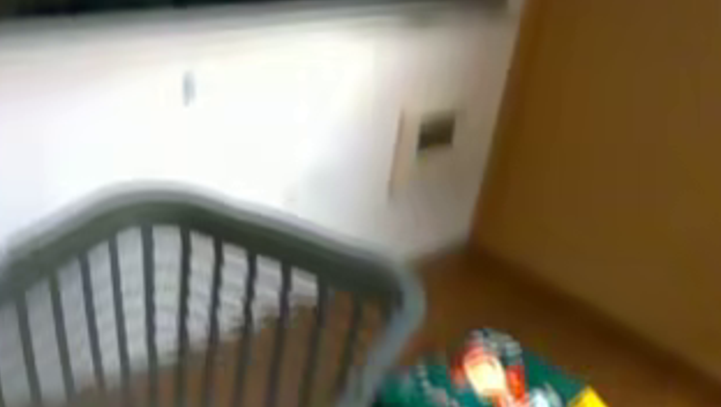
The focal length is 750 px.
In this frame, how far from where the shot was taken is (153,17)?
2.408 ft

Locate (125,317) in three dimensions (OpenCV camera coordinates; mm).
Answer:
(-222, 109, 708)

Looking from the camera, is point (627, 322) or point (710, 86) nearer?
point (710, 86)

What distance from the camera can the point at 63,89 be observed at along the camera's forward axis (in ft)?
2.296

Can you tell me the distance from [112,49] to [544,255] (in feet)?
2.498

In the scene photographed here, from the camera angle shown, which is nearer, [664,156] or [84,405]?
[84,405]

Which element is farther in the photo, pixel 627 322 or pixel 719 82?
pixel 627 322

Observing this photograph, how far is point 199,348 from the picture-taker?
2.614 ft

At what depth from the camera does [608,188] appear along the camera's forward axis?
111.0 cm

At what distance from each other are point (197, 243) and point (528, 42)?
2.203 feet

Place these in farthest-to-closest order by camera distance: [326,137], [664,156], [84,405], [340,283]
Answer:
[664,156], [326,137], [84,405], [340,283]

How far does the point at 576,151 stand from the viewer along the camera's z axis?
114.0 cm

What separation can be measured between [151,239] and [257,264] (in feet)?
0.327

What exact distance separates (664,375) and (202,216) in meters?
0.677

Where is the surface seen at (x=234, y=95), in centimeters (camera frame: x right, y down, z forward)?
(-13.8, -11.6, 83.7)

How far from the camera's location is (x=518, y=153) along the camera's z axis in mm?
1217

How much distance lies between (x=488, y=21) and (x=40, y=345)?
737 mm

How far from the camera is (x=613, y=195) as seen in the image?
1.106 metres

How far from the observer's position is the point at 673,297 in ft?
3.472

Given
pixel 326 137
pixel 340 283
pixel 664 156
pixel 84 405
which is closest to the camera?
pixel 340 283

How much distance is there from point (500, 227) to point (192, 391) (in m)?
0.653

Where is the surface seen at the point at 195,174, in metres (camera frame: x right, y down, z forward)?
(-0.183, -0.031, 0.842)

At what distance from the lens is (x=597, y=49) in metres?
1.089
